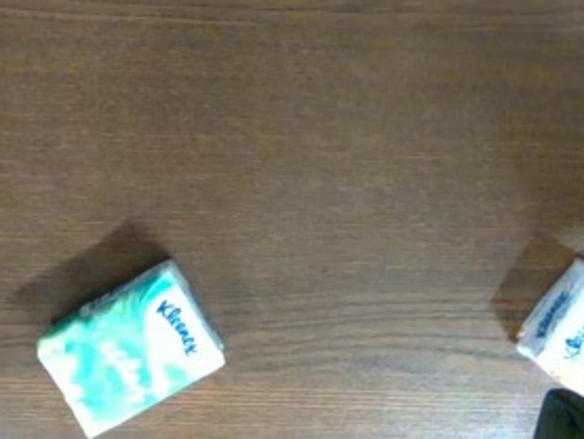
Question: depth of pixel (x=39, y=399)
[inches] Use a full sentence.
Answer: The distance between the lens and pixel (x=39, y=399) is 13.3 in.

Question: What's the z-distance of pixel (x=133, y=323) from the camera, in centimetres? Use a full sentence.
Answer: Looking through the camera, pixel (x=133, y=323) is about 30.7 cm away.

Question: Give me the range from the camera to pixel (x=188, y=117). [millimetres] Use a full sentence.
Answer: The camera is separated from pixel (x=188, y=117) by 322 mm.

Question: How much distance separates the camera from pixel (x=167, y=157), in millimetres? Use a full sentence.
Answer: Relative to the camera, pixel (x=167, y=157) sits at a depth of 324 mm.

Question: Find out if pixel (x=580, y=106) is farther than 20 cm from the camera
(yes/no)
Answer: yes

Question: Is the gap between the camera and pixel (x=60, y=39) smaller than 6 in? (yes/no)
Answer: no

